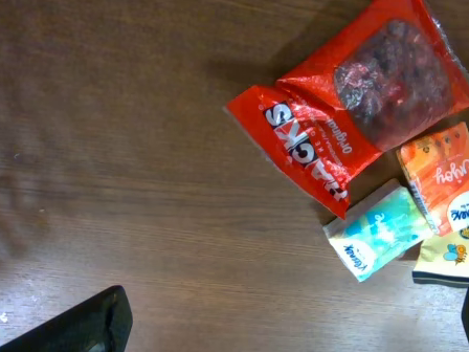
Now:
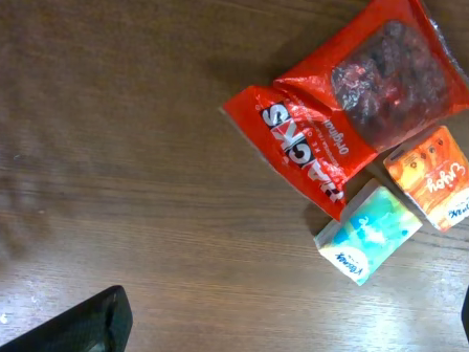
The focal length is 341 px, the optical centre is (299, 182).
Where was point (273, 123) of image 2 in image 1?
[276, 122]
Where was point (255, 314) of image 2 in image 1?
[256, 313]
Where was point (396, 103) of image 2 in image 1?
[399, 102]
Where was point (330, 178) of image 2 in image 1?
[333, 177]
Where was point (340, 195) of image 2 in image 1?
[344, 194]
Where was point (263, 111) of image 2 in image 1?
[266, 111]
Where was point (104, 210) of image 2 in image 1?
[104, 209]
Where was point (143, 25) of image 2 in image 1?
[144, 23]
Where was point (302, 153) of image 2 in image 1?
[305, 152]
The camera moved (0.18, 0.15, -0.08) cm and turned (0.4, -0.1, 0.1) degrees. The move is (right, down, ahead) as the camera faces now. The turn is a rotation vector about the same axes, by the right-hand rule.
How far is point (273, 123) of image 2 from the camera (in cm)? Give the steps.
Same point in image 1: (276, 122)
Lens distortion: small
Without the rotation = (276, 122) rotated by (-0.4, 0.1, -0.1) degrees = (277, 124)
Shift in x = 277 - 273 = 4 px, too small to triangulate
Depth by eye: about 24.2 cm
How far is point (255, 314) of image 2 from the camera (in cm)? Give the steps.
Same point in image 1: (256, 313)
Lens distortion: small
Without the rotation = (256, 313) rotated by (-0.4, 0.1, -0.1) degrees = (257, 316)
Shift in x = 257 - 255 = 2 px, too small to triangulate
Depth by eye: about 31.3 cm
